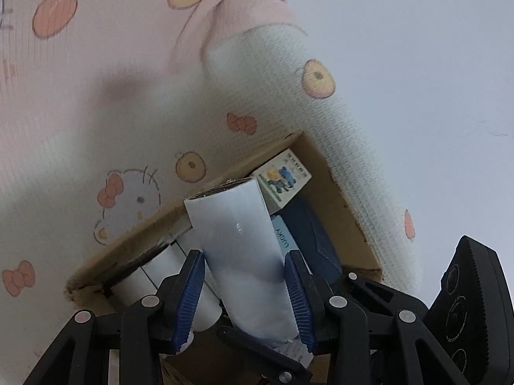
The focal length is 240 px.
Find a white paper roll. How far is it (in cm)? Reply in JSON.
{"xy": [229, 216], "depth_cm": 11.4}
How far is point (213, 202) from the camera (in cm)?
11.3
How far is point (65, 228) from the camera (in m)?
0.24
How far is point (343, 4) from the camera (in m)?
0.29
